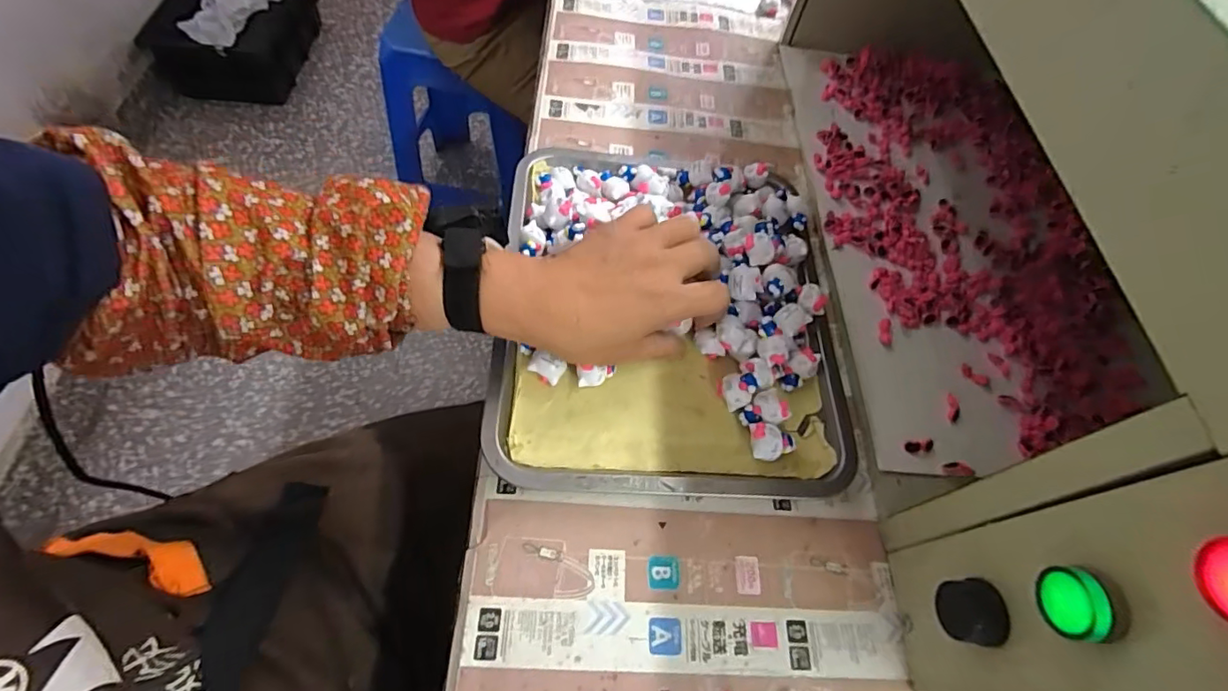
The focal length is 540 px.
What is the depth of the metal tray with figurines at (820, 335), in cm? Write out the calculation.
Opposite edges: (479, 434), (856, 434)
Real size ≈ 29.8 cm
Size in pixels = 856 - 479 = 377 px
Distance from the camera = focal length · real size / size in pixels = 540 · 29.8 / 377 = 42.7 cm
